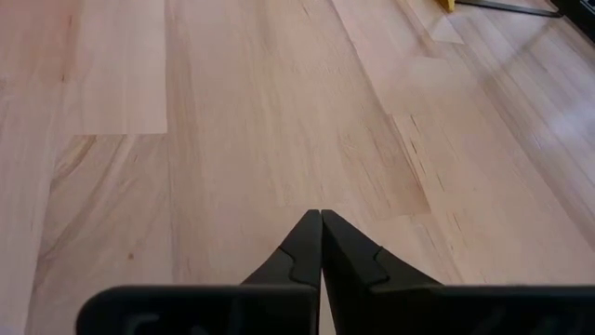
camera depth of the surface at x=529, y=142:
23.4 cm
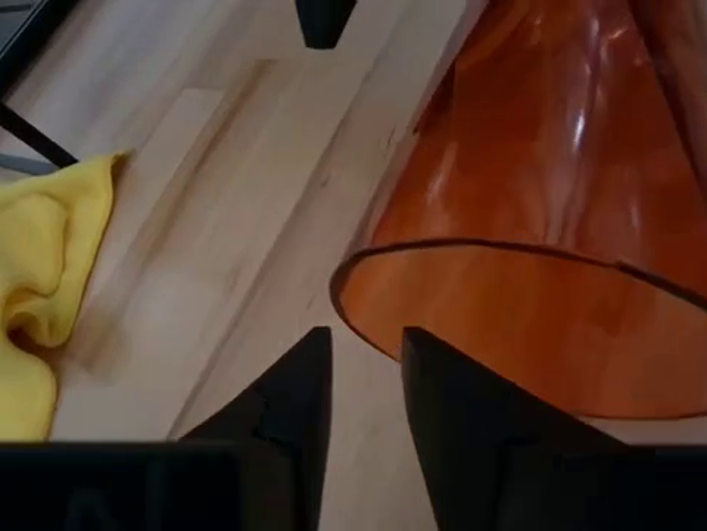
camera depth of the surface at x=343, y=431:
16.8 cm
